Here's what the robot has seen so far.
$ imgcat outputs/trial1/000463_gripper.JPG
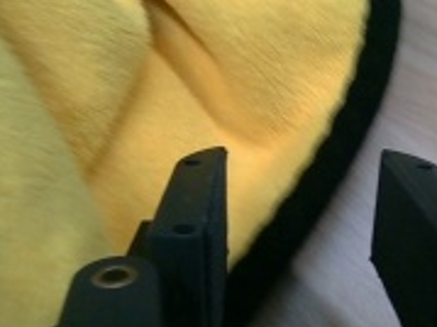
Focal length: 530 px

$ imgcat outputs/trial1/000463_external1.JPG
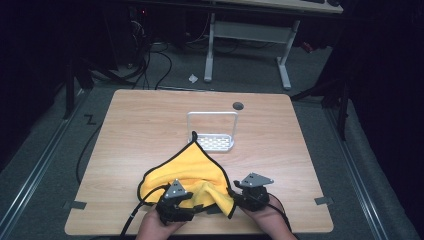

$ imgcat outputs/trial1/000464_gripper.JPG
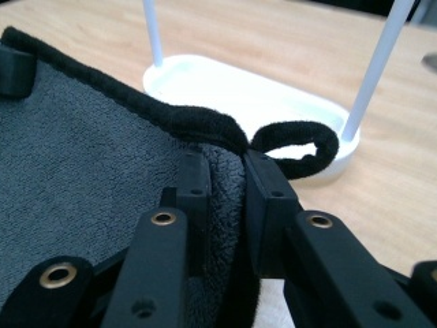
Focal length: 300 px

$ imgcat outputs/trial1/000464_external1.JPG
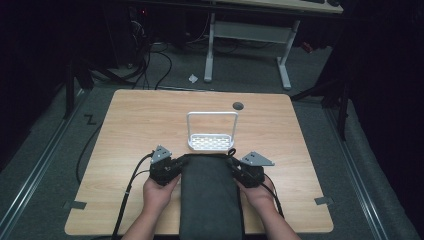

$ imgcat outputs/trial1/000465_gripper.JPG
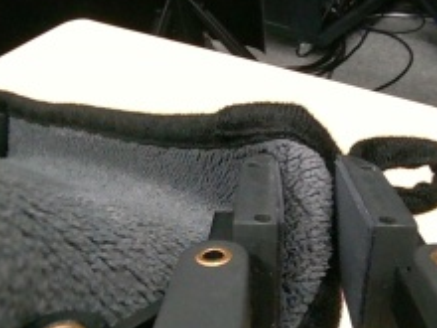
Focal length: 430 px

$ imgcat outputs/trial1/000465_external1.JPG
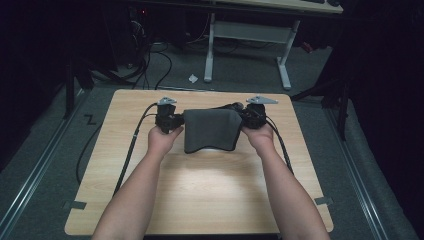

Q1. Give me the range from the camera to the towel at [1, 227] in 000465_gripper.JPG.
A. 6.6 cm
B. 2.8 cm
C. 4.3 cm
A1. A.

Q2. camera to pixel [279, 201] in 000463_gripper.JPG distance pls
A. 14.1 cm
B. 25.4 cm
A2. A.

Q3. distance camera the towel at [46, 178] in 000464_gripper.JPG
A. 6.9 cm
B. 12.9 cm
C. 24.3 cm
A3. B.

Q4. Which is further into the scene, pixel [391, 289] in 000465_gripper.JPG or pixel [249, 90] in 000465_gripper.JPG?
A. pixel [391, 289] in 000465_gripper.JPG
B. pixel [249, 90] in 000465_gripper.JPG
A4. B.

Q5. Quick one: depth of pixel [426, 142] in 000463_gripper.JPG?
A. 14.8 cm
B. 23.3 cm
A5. A.

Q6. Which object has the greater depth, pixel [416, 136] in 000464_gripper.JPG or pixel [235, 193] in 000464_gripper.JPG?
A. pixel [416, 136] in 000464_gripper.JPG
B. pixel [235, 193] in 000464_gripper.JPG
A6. A.

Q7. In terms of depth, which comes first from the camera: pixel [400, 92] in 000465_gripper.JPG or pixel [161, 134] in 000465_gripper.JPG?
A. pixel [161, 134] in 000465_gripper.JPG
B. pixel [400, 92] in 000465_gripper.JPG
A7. A.

